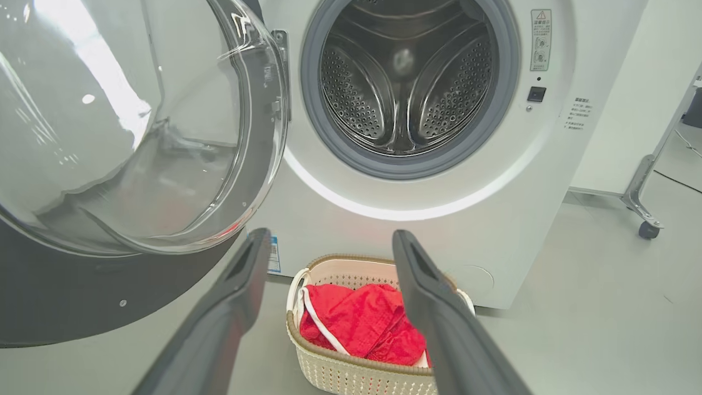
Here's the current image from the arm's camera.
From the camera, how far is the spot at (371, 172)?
The depth is 547 mm.

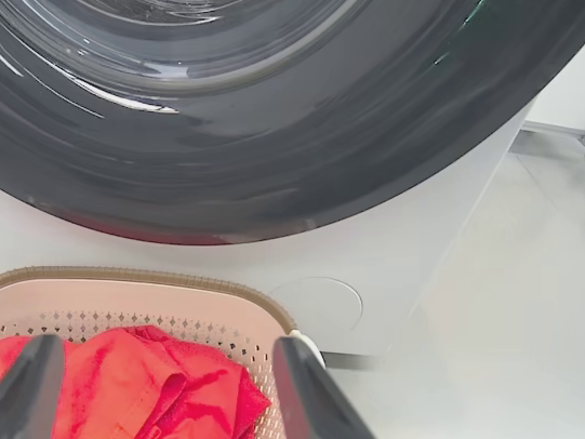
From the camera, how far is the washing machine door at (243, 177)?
The depth is 385 mm.

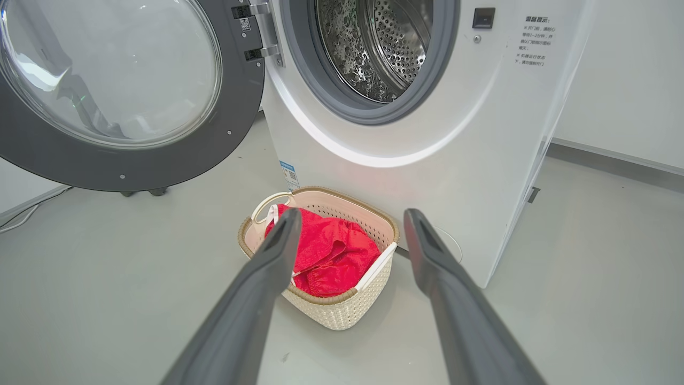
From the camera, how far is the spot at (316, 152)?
The depth is 591 mm.

